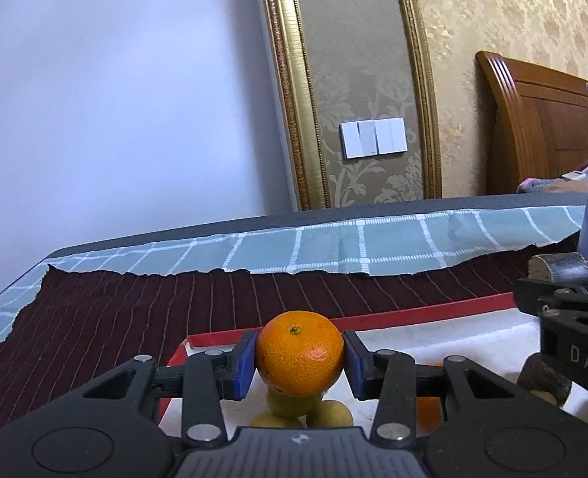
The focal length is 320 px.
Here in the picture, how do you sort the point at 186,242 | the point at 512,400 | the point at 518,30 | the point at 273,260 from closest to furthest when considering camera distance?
the point at 512,400 → the point at 273,260 → the point at 186,242 → the point at 518,30

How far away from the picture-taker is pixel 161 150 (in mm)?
779

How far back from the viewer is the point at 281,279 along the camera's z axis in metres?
0.36

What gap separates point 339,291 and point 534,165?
891 mm

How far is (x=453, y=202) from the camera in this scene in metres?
0.50

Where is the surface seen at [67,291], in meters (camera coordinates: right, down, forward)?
(-0.361, 0.077, 0.417)

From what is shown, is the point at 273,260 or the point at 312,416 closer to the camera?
the point at 312,416

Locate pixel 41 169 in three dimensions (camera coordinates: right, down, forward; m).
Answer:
(-0.735, -0.215, 0.715)

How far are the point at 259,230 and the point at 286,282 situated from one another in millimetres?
178

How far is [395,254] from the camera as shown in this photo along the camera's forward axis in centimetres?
38.2

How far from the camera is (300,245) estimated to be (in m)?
0.45

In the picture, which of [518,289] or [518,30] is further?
[518,30]

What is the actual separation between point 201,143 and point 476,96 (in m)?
0.84

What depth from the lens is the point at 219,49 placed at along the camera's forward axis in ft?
2.34

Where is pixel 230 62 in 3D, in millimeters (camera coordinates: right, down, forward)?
(-163, -454, 731)

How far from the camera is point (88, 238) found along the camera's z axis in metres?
0.81

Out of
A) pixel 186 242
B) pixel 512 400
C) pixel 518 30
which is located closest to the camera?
pixel 512 400

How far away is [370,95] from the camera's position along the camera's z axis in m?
0.73

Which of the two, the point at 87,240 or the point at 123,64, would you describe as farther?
the point at 87,240

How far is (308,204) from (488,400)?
73.0 centimetres

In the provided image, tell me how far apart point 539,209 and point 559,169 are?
69.1 cm

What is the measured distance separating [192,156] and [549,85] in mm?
1220

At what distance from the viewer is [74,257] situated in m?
0.59
